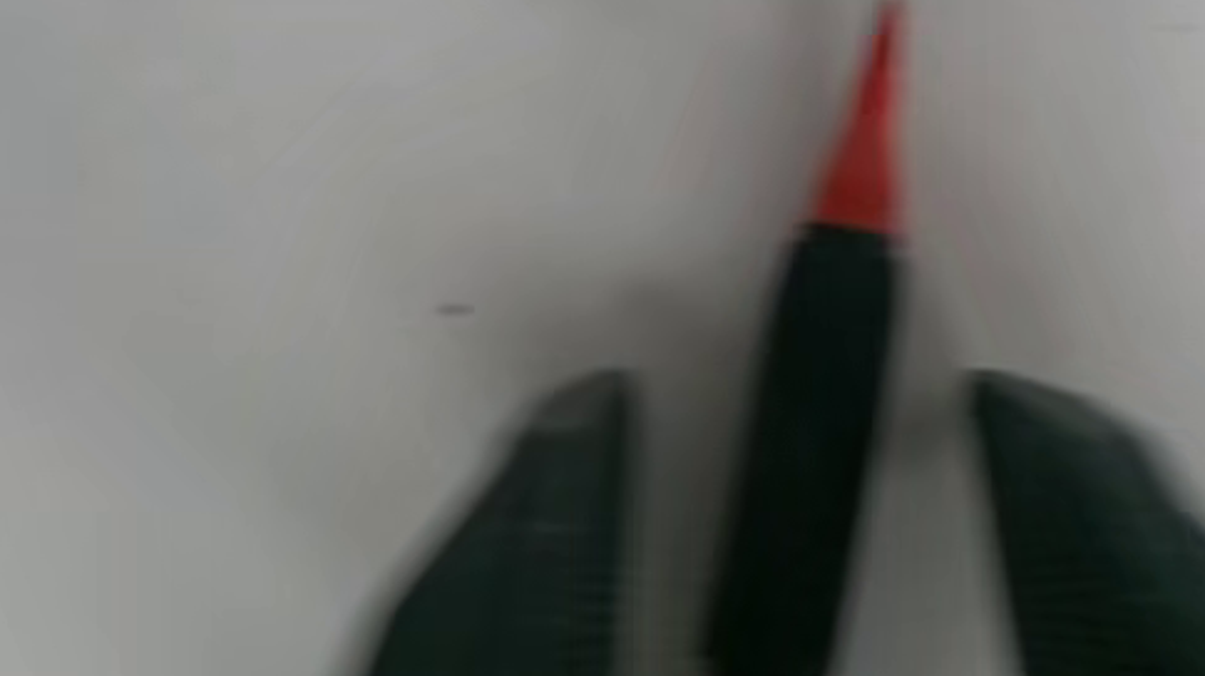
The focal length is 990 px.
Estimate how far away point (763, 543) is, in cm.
9.9
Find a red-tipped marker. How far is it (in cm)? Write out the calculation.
Pixel: (818, 388)
Endpoints: (747, 451), (866, 475)
Apparent span = √((866 - 747)² + (475 - 451)²) = 121 px
Physical span ≈ 1.2 cm
Depth = focal length × physical span / apparent span = 990 × 1.2 / 121 = 9.8 cm
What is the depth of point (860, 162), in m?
0.10
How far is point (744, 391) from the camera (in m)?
0.10
